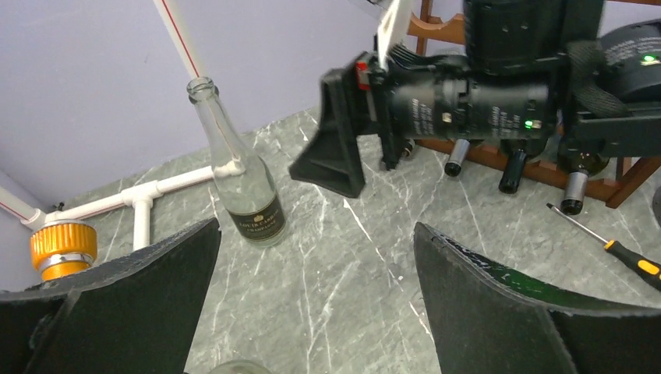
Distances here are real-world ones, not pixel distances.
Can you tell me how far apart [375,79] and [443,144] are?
0.445 m

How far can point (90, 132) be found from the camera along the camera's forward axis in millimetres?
621

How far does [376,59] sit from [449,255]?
7.17 inches

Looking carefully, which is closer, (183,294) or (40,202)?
(183,294)

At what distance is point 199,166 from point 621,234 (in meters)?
0.766

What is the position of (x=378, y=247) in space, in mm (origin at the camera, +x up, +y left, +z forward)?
(-95, -80, 551)

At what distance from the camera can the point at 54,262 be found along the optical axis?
0.739 ft

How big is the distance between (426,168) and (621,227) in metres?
0.319

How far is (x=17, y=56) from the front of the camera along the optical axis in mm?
501

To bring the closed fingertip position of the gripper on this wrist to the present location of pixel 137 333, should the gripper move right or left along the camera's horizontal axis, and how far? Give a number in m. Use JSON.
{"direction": "left", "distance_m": 0.044}

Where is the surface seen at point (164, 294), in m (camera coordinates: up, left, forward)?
(-0.032, 0.049, 0.100)

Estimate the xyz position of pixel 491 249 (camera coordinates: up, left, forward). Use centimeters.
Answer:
(-9.6, -25.6, 53.0)

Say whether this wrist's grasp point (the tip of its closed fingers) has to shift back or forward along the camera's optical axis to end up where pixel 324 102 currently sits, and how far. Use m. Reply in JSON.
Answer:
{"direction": "forward", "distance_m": 0.088}

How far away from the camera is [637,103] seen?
19.2 centimetres

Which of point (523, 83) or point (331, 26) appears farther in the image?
point (331, 26)

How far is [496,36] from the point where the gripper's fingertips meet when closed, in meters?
0.153

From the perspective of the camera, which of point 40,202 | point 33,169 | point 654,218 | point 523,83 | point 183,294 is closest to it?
point 183,294

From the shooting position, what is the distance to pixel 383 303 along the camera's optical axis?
495 mm

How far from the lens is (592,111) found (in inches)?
7.84

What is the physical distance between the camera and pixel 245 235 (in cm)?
53.1

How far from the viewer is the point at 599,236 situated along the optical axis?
0.519 metres

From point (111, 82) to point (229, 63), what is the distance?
204 mm

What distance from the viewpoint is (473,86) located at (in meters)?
0.232

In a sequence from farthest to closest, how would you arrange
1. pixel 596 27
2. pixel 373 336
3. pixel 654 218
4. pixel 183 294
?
pixel 654 218, pixel 373 336, pixel 596 27, pixel 183 294

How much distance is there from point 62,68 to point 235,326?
49.4cm

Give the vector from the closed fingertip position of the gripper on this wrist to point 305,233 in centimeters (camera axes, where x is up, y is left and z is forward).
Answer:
(-5.9, 3.5, 43.1)

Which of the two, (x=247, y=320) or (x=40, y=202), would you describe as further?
(x=40, y=202)
